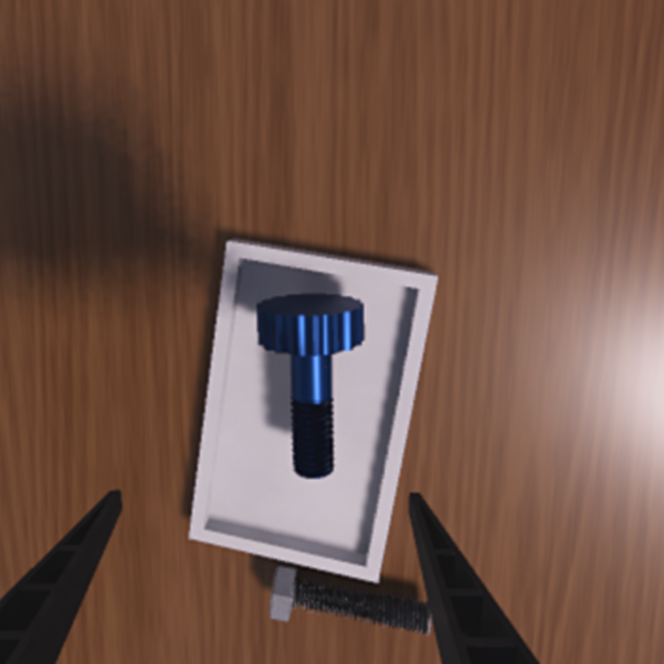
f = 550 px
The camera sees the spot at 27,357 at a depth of 23.6 centimeters.
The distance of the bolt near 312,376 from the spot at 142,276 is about 8.5 centimeters.
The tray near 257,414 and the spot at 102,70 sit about 15.0 centimeters from each other.
